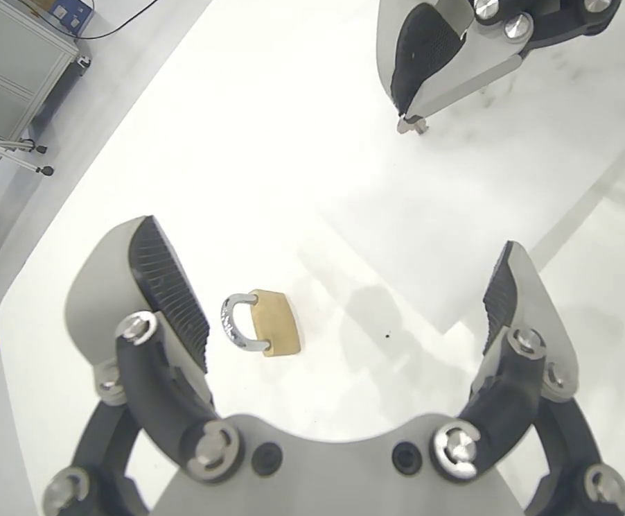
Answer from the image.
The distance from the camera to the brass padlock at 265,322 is 0.223 meters.
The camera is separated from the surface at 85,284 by 0.089 meters.
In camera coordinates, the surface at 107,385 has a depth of 0.082 meters.
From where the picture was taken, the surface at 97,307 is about 0.086 meters away.
